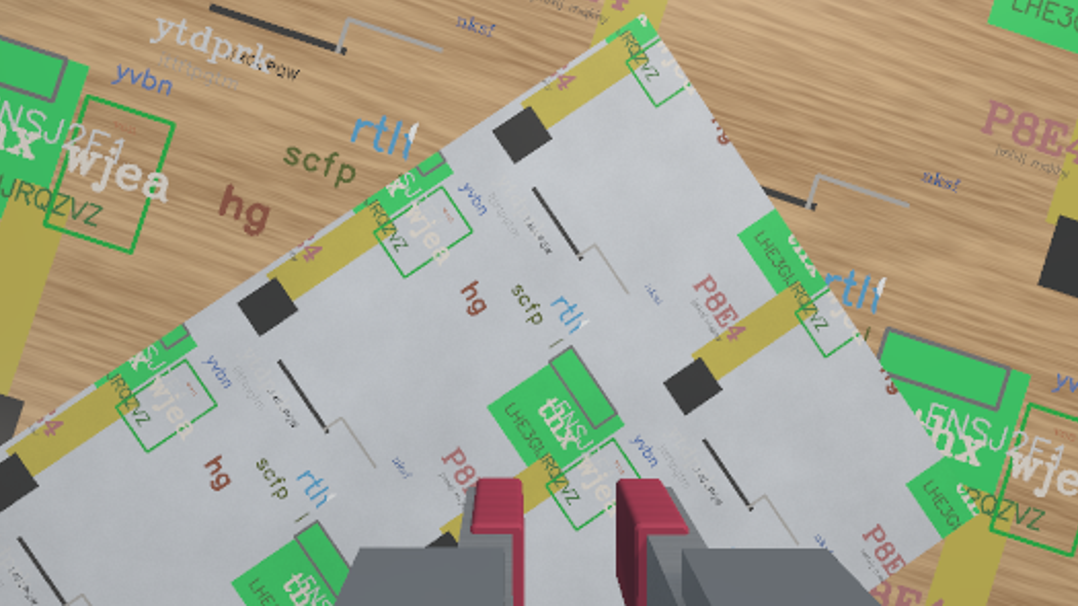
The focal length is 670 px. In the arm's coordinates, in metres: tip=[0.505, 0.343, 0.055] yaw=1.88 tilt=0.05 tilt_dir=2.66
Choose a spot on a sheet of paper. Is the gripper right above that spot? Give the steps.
Sheet of paper: pixel (469, 358)
Going straight down, the gripper lands at: (529, 384)
Gap right in the picture ≈ -0.020 m
Gap up in the picture ≈ 0.010 m
Picture right, in the arm's axes = (cos(yaw), sin(yaw)) = (cos(1.88), sin(1.88)) = (-0.304, 0.953)
Picture up, in the arm's axes = (-sin(yaw), cos(yaw)) = (-0.953, -0.304)
Move = gap right × picture right + gap up × picture up = -0.020 × (-0.304, 0.953) + 0.010 × (-0.953, -0.304) = (-0.003, -0.022) m
Goal = tip + move = (0.505, 0.343) + (-0.003, -0.022) = (0.502, 0.321) m
Distance to move = √((-0.003)² + (-0.022)²) = 0.022 m
Lined up (within 0.02 m)? 0.022 ≥ 0.02, so no
